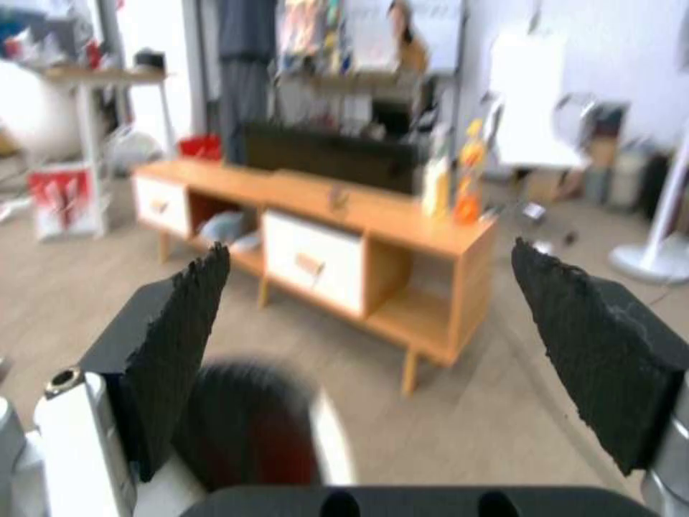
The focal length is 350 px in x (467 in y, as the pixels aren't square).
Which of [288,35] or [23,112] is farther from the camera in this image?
[288,35]

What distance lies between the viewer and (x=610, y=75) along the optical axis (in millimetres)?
3066

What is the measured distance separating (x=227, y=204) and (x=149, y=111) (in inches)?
100.91

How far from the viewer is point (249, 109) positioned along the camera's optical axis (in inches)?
87.27

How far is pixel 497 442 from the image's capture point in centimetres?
93.8

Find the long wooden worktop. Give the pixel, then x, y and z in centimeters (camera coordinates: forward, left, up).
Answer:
(337, 208), at (117.1, 2.9, 12.3)

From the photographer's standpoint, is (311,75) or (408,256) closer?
(408,256)

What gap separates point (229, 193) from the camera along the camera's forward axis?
140.9 centimetres

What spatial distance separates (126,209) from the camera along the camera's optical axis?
102.86 inches

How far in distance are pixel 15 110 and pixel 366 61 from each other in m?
2.162

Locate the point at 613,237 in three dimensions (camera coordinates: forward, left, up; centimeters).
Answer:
(221.9, -169.8, 9.6)

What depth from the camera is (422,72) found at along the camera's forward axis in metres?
2.556

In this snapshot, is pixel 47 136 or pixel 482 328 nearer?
pixel 482 328

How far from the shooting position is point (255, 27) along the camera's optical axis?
213.0 cm

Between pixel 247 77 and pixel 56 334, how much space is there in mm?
1454

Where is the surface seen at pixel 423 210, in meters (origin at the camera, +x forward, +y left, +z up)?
(1.141, -0.252, 0.115)

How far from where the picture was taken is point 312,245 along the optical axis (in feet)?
3.920

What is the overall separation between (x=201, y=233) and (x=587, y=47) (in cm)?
347.0
